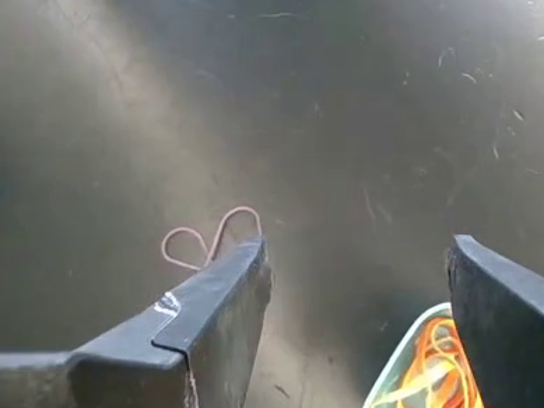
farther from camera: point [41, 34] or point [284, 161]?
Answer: point [41, 34]
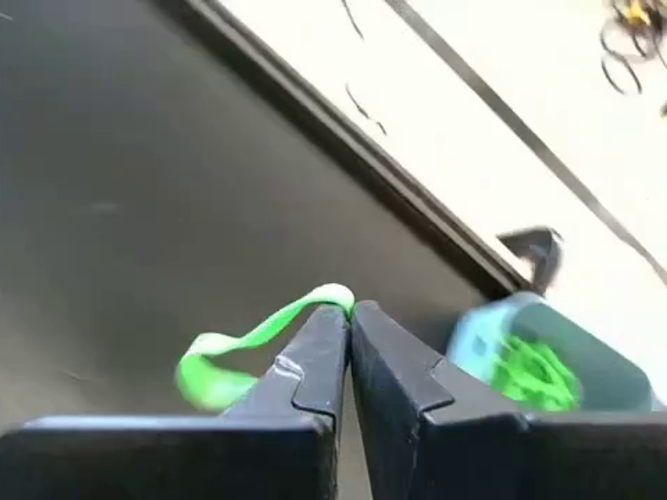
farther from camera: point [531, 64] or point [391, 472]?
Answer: point [531, 64]
